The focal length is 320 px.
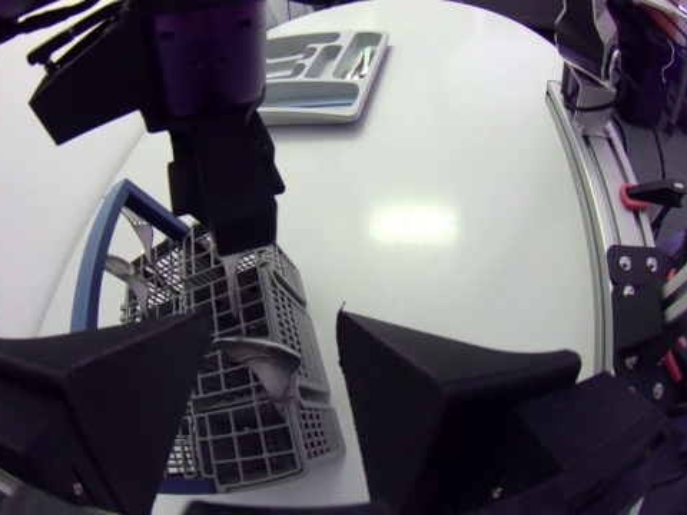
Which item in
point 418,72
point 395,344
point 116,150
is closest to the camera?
point 395,344

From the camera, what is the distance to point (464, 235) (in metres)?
0.335

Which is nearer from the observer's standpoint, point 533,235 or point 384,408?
point 384,408

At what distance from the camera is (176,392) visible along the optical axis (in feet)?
0.227

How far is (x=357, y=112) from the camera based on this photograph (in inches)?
16.84

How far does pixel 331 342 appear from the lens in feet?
1.043

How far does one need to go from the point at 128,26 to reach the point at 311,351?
0.269m

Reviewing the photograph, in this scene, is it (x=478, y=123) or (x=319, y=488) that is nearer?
(x=319, y=488)

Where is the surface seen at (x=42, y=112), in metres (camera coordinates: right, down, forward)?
(-0.115, -0.056, 0.076)

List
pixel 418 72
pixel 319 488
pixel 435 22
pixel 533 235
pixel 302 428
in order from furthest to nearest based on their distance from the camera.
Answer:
pixel 435 22
pixel 418 72
pixel 533 235
pixel 319 488
pixel 302 428

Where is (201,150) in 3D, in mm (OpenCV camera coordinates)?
(-55, -42, 113)

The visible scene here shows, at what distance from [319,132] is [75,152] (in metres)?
0.556

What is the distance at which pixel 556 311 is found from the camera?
271 millimetres

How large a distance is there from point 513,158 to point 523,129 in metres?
0.062

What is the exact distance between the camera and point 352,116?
0.428 m

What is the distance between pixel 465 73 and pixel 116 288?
68.4 cm

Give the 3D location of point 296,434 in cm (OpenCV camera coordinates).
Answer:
(-2.4, 10.6, 17.3)

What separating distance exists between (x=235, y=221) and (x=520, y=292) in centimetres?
28.3

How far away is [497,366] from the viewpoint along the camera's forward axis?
52 mm

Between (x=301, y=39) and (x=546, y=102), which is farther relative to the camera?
(x=301, y=39)

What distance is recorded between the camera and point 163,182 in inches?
20.79

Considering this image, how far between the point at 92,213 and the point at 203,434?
66.2cm

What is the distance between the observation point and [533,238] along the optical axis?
311 mm
